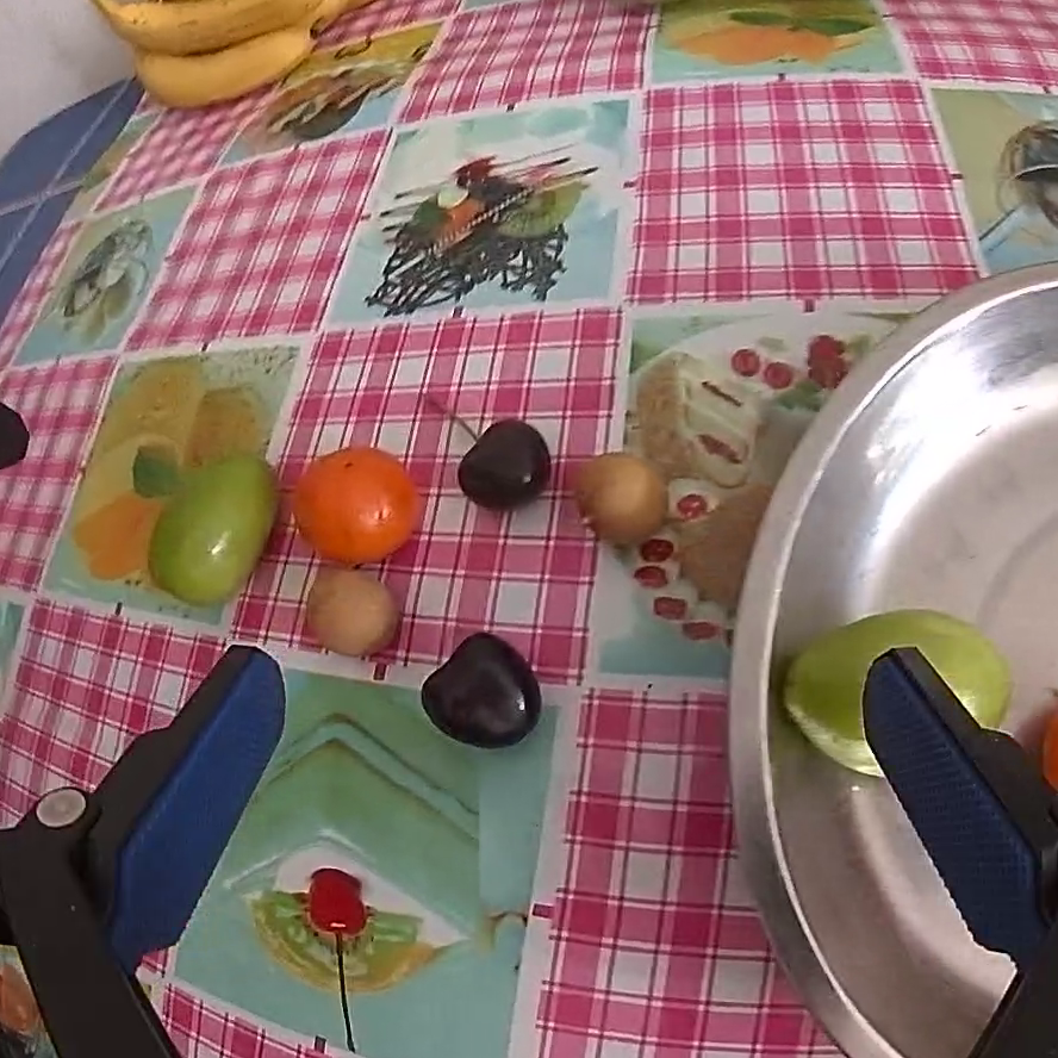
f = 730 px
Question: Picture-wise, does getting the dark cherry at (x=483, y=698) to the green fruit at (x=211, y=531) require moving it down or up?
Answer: Up

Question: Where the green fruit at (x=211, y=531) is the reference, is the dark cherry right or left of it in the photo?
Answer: Right

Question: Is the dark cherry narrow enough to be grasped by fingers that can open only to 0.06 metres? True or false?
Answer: True

